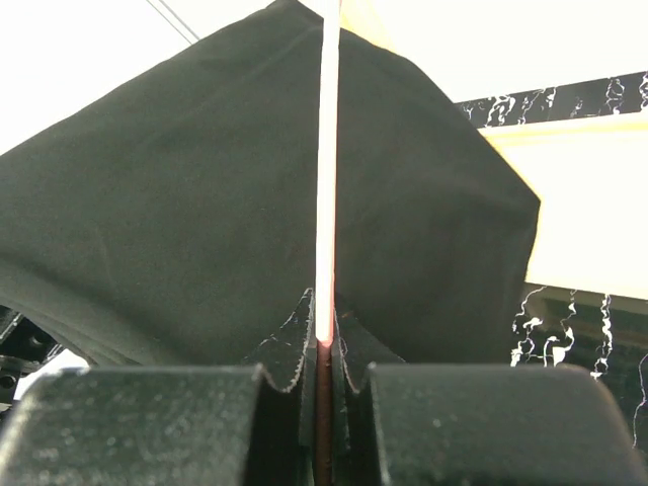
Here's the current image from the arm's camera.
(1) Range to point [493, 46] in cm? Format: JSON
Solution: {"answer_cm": 64.2}
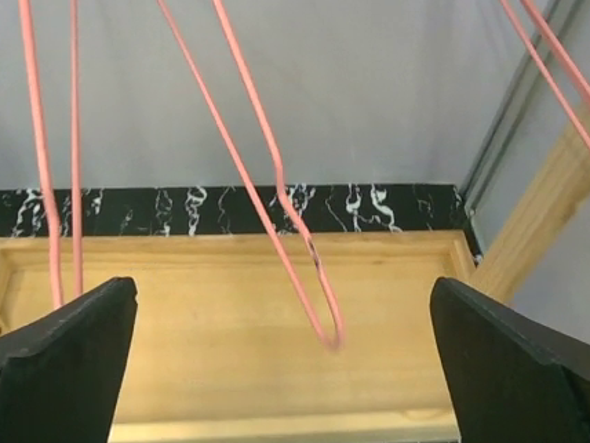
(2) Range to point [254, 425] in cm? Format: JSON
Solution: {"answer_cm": 50.7}
